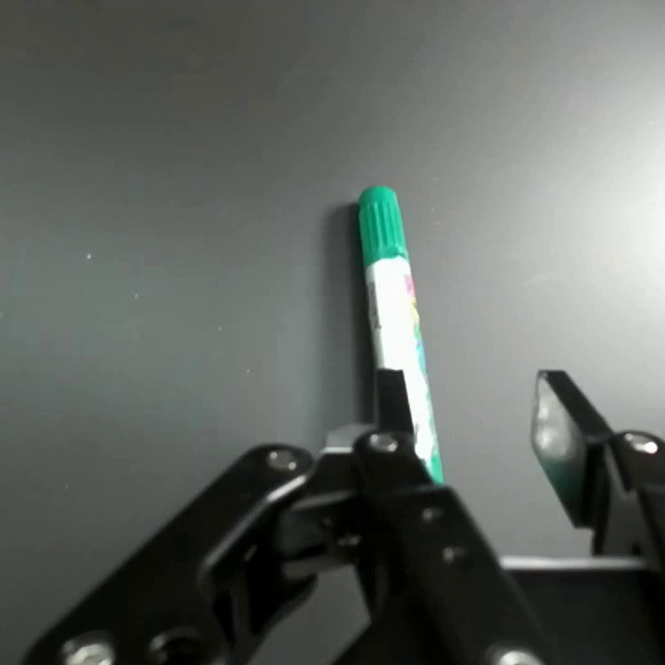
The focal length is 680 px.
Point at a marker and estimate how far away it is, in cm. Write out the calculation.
Pixel: (398, 343)
Endpoints: (373, 339), (420, 332)
Span in pixels = √((420 − 373)² + (339 − 332)²) = 48 px
Real span ≈ 1.7 cm
Depth = focal length × real span / span in pixels = 680 × 1.7 / 48 = 24.1 cm
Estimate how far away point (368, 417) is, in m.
0.252
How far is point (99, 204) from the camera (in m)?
0.246
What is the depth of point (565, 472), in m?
0.154
